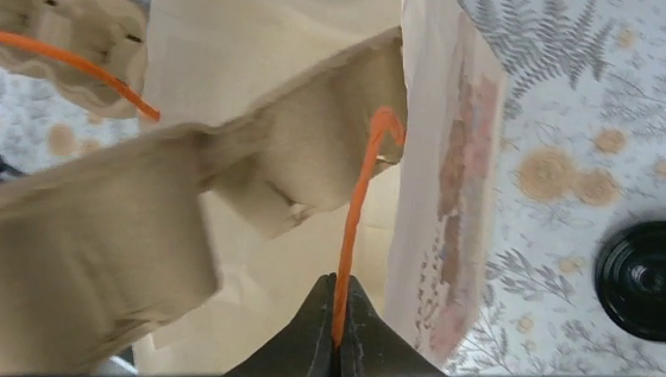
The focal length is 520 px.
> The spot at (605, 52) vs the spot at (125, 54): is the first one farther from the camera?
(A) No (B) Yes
A
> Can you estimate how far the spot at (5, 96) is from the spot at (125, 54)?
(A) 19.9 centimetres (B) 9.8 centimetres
A
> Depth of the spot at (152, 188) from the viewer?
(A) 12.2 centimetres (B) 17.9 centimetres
A
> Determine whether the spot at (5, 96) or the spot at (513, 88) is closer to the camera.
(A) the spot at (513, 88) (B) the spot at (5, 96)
A
